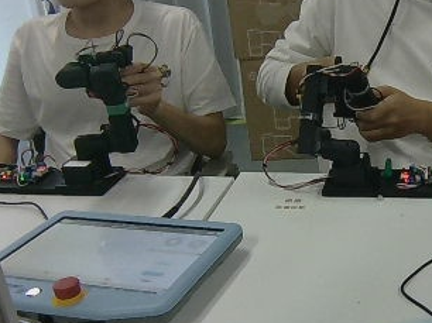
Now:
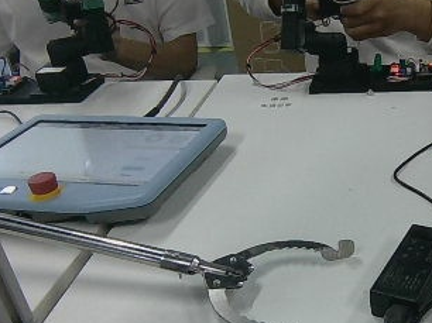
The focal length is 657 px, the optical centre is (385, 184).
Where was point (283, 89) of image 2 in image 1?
[296, 190]
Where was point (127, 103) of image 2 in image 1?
[148, 201]
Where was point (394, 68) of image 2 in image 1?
[404, 174]
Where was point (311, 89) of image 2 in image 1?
[323, 192]
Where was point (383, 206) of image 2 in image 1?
[390, 322]
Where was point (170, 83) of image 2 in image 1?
[189, 181]
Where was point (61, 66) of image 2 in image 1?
[86, 161]
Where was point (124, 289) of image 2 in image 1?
out of view
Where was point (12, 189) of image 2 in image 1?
[36, 291]
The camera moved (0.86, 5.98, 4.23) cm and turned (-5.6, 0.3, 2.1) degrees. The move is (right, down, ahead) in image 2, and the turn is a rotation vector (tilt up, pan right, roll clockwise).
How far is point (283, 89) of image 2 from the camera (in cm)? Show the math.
In image 1: (296, 190)
Lens distortion: small
With the camera's turn undone = (296, 190) rotated by (5.6, -0.3, -2.1) degrees = (291, 129)
Parallax in y = 129 - 89 = 40 px
Pixels from centre = 129 - 184 = -55 px
Depth = (focal length * move down - pixels from centre * move ahead) / parallax = (657 * 5.98 - (-55) * 4.23) / 40 = (3928.86 - (-232.65)) / 40 = 4161.51 / 40 = 104.0 cm
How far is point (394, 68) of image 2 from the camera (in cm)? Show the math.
In image 1: (404, 174)
Lens distortion: small
With the camera's turn undone = (404, 174) rotated by (5.6, -0.3, -2.1) degrees = (399, 109)
Parallax in y = 109 - 68 = 41 px
Pixels from centre = 109 - 184 = -75 px
Depth = (focal length * move down - pixels from centre * move ahead) / parallax = (657 * 5.98 - (-75) * 4.23) / 41 = (3928.86 - (-317.25)) / 41 = 4246.11 / 41 = 103.6 cm
